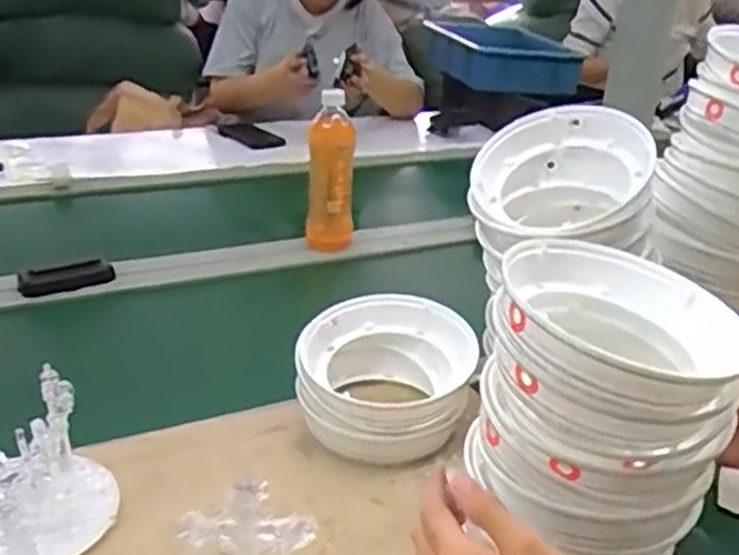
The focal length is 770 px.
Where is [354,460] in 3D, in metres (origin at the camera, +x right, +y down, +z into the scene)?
(-0.013, 0.161, 0.683)

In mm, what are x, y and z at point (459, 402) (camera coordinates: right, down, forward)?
(78, 107, 665)

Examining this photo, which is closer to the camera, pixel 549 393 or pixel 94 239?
pixel 549 393

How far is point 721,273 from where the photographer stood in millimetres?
722

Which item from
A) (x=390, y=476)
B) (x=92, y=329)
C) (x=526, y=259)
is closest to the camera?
(x=526, y=259)

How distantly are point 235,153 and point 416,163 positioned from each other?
36.1cm

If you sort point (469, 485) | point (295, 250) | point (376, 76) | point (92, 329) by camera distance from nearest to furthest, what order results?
point (469, 485) < point (92, 329) < point (295, 250) < point (376, 76)

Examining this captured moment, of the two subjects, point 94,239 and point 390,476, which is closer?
point 390,476

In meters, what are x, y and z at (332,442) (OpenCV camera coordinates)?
(-0.032, 0.143, 0.670)

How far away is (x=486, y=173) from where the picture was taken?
0.72 m

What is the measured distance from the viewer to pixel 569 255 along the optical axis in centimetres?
54.2

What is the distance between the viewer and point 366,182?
1.53 meters

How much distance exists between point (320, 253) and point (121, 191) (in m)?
0.45

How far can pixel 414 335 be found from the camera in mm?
744

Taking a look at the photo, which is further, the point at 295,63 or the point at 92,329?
the point at 295,63

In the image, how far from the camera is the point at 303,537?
0.48 metres

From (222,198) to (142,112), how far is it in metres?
0.39

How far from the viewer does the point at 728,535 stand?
24.33 inches

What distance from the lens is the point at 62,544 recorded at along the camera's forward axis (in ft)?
1.88

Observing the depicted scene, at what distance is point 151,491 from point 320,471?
140 mm

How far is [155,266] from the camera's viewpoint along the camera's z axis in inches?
40.31

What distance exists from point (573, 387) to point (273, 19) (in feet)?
4.27

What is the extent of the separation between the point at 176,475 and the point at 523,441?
298 millimetres
